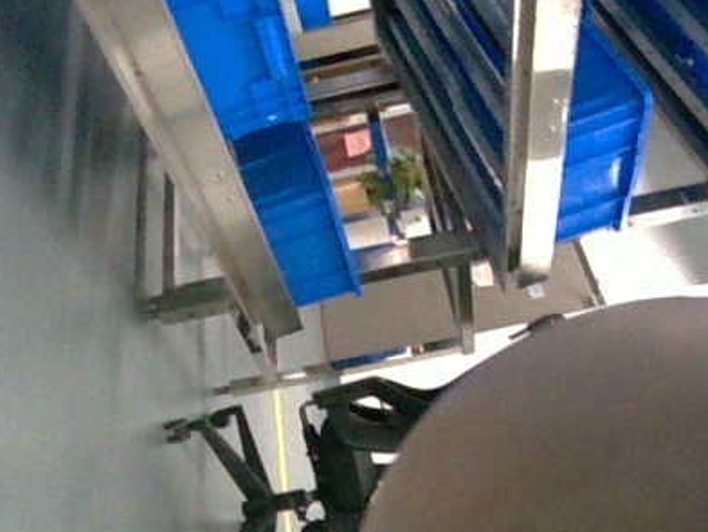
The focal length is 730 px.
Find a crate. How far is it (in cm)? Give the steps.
Position in the image: (316, 256)
Opposite edges: (263, 227), (336, 202)
Apparent span = sqrt((336 - 263)**2 + (227 - 202)**2) = 77 px
True span ~ 14.7 cm
Distance = focal length * true span / apparent span = 730 * 14.7 / 77 = 139.4 cm
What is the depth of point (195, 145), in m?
1.15
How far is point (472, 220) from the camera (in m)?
1.66
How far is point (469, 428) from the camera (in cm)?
10.1
